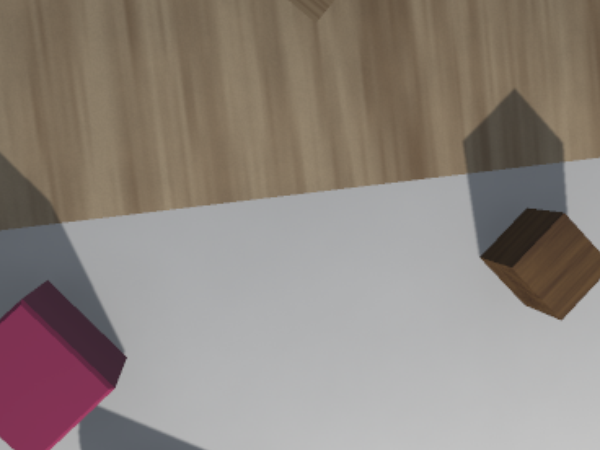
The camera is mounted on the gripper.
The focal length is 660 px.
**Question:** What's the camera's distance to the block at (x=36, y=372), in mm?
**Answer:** 211 mm or so.

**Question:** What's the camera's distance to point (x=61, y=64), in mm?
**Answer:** 240 mm or so.

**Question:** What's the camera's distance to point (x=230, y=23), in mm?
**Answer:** 247 mm or so.

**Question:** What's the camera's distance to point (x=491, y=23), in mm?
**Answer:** 262 mm or so.

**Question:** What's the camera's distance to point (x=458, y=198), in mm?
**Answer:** 267 mm or so.

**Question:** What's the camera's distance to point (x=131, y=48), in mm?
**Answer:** 243 mm or so.

